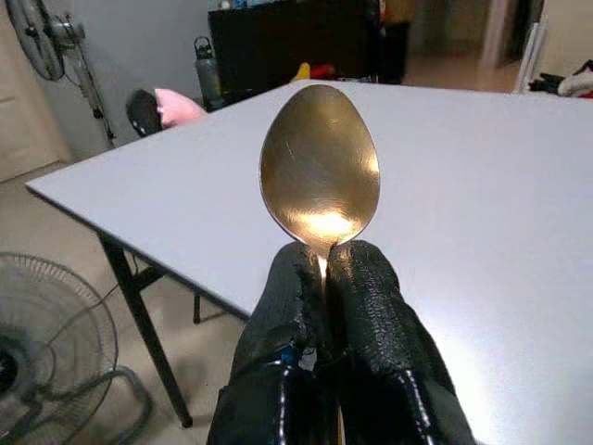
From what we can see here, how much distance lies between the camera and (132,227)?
0.41 meters

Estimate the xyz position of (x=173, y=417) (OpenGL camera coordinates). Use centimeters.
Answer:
(-29.3, -47.4, -90.5)

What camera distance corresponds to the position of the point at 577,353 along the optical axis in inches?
8.86

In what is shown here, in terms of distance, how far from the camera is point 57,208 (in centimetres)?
49.1

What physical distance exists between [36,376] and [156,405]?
30.5 centimetres

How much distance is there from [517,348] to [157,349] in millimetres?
643

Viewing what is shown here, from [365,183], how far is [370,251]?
3.8 centimetres

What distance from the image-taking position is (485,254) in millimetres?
309

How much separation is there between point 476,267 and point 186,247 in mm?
259

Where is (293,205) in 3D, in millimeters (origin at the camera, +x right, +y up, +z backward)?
(-1, 5, -120)

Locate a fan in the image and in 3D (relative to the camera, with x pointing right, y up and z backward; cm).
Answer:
[51, 338], at (-49.4, -24.0, -76.3)

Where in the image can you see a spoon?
[320,167]

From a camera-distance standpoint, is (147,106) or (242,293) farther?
(147,106)

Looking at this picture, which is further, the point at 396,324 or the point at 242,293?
the point at 242,293

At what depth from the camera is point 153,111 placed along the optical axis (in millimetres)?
937

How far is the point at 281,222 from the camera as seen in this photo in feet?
0.39

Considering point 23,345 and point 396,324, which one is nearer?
point 396,324

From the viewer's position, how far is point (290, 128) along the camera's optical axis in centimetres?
12.5

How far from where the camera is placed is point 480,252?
31.2cm
